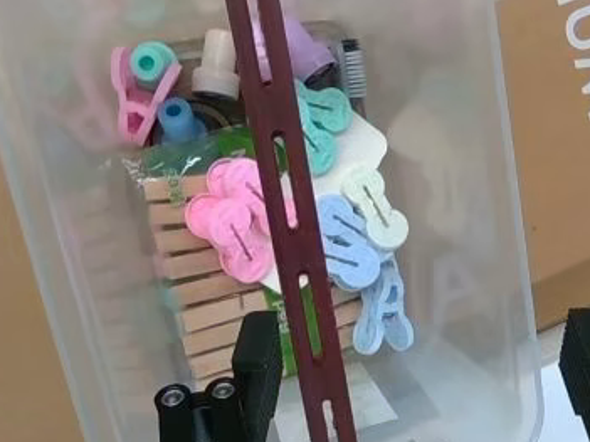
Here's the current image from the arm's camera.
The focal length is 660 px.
Prompt: Tell me the distance between the camera and point (26, 311). (Unit: inches) Roughly is fine.
Response: 16

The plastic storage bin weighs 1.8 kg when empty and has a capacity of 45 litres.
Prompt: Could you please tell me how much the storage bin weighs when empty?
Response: 1.8 kg

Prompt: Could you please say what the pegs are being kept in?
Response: They are inside a translucent plastic storage bin.

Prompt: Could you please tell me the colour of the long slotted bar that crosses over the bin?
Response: Dark red or maroon

Prompt: Check which of point (42, 363) and the spot at (281, 162) is farther from the camera.
Response: point (42, 363)

Prompt: Which is nearer in depth, point (326, 221) or point (305, 185)?
Response: point (305, 185)

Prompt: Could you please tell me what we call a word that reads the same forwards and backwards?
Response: A palindrome

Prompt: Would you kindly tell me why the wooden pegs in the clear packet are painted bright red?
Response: They aren't painted bright red; the wooden pegs are a plain, light brown wood colour.

